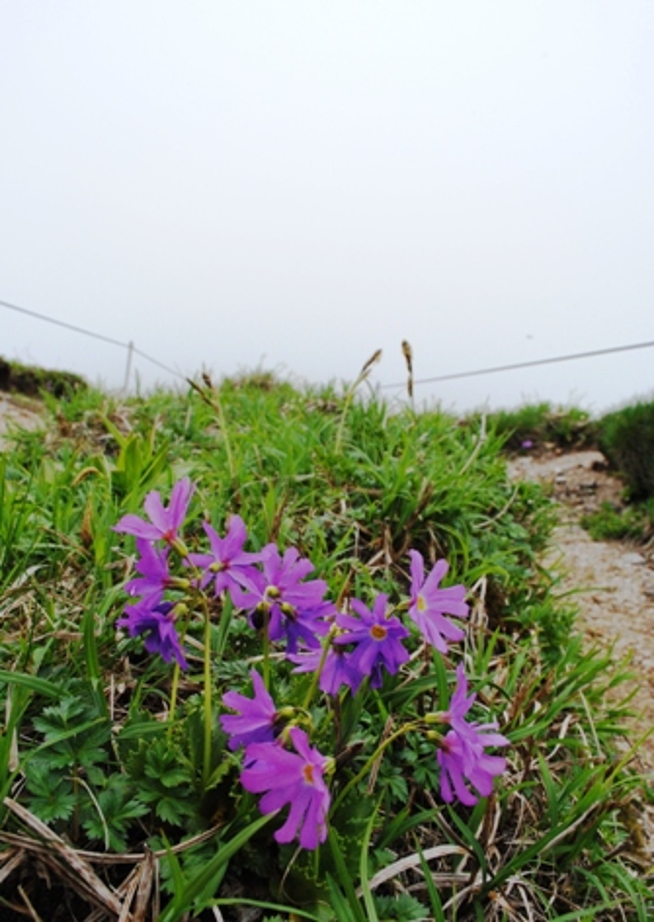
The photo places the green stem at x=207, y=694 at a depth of 11.8 inches.
